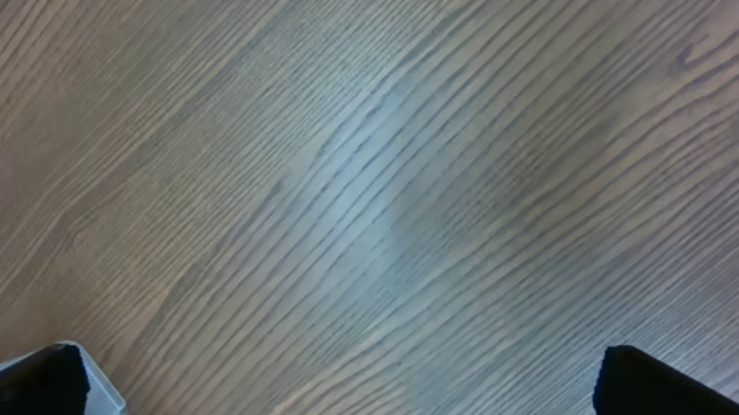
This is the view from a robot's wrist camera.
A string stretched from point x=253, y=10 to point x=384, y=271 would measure 0.207m.
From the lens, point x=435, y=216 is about 0.372m away.
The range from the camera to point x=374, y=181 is 0.375m.
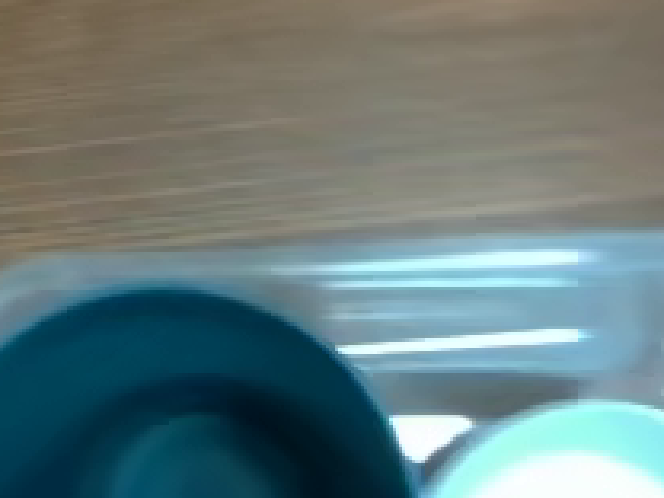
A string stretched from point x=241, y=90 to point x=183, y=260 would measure 0.071m.
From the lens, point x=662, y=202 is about 0.406m away.
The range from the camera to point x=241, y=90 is 0.409m.
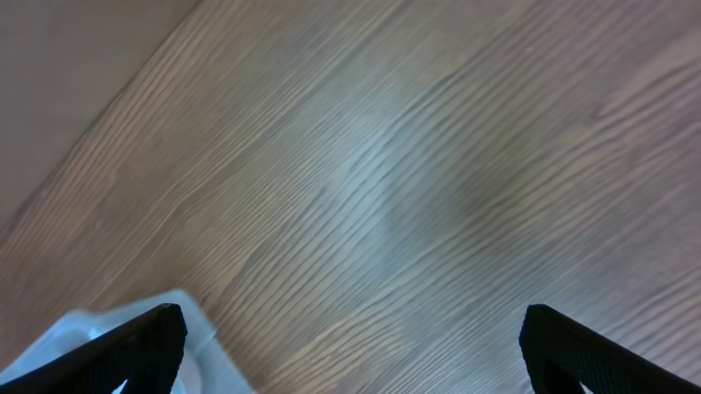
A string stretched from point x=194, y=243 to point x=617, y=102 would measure 0.465m.
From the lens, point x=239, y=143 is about 0.403m away.
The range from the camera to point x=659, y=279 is 0.326m.
